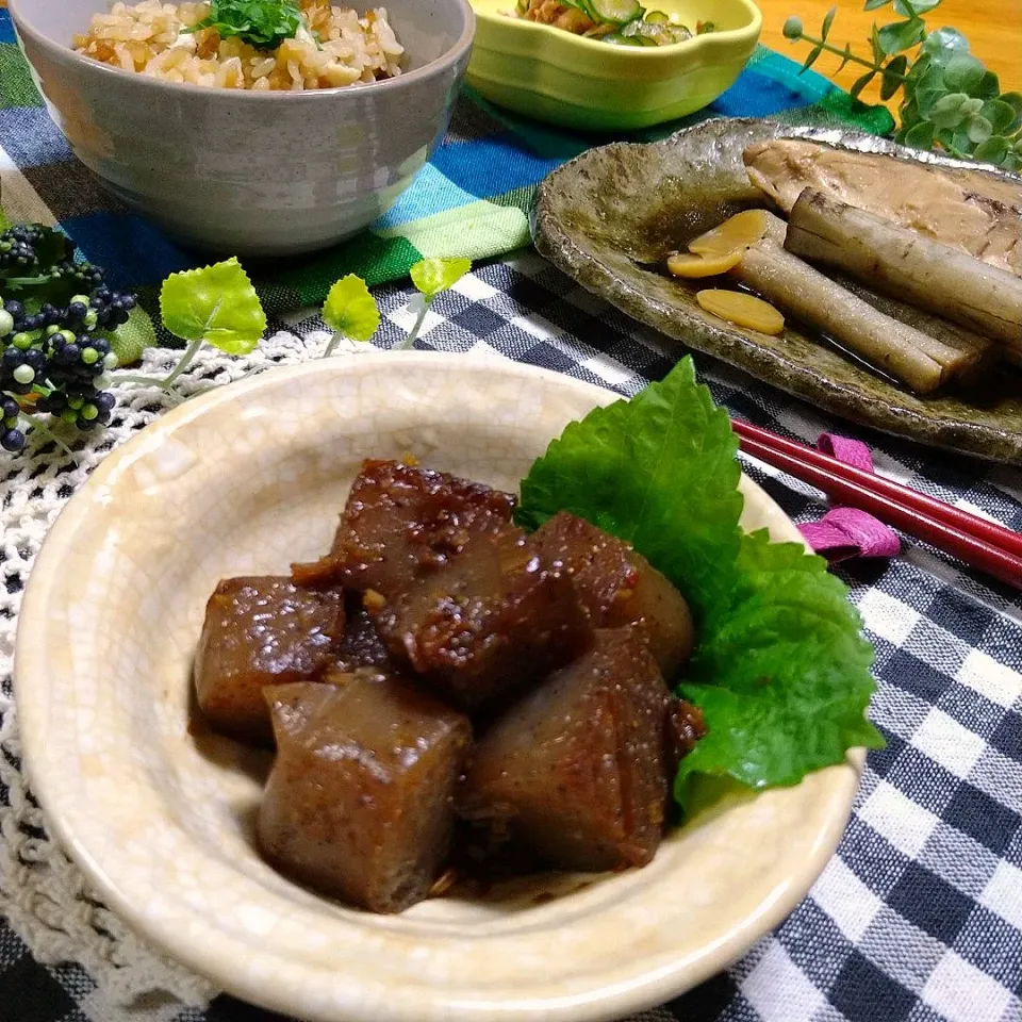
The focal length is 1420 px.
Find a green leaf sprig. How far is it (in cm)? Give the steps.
Position in the image: (209, 315)
Opposite edges: (117, 382), (248, 279)
Span in the image = sqrt((248 - 117)^2 + (382 - 279)^2) = 167 px
True span ≈ 3.8 cm
Distance from the camera = focal length * true span / span in the image = 1420 * 3.8 / 167 = 32.3 cm
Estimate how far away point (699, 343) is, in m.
0.38
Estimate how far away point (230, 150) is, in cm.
33.4
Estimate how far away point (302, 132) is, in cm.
33.5
